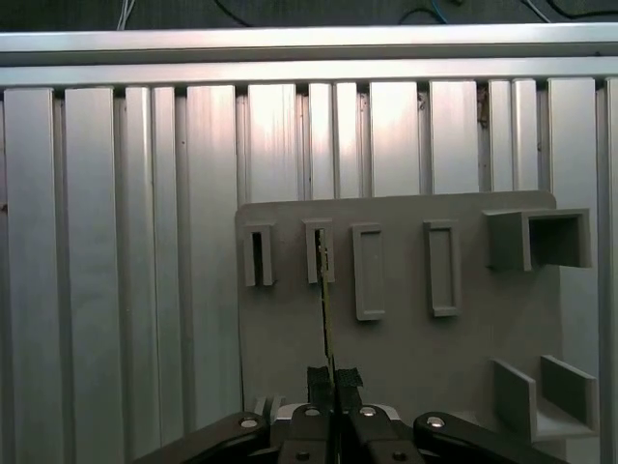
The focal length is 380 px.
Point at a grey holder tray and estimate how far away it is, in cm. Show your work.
Position in the image: (445, 280)
Endpoints: (241, 329), (559, 315)
Span in the image = √((559 − 241)² + (329 − 315)²) = 318 px
True span ≈ 20.5 cm
Distance from the camera = focal length × true span ÷ span in the image = 380 × 20.5 ÷ 318 = 24.5 cm
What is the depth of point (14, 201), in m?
0.25
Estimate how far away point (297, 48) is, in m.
0.25
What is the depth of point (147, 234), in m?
0.25
